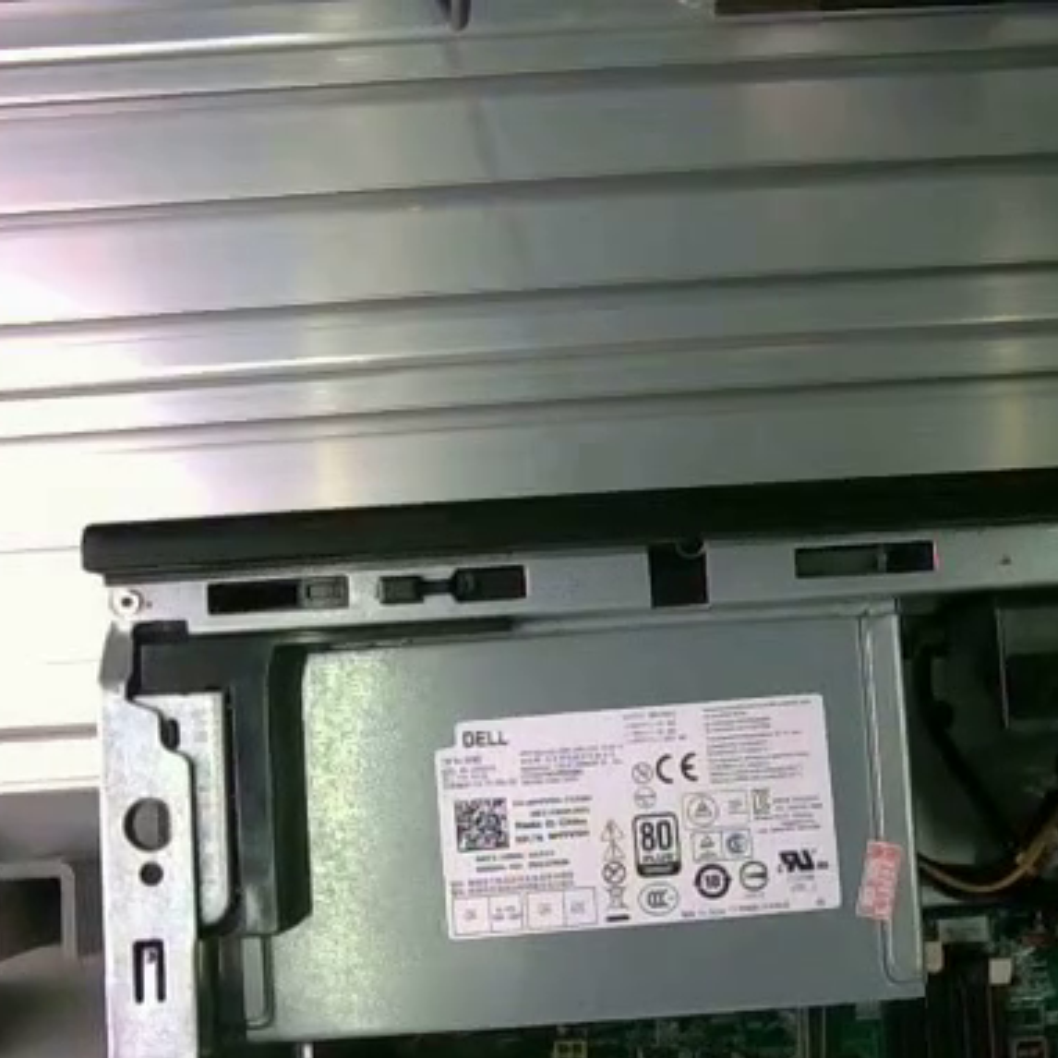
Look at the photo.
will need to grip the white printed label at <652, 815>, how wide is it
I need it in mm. 42 millimeters
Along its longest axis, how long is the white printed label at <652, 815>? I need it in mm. 77 millimeters
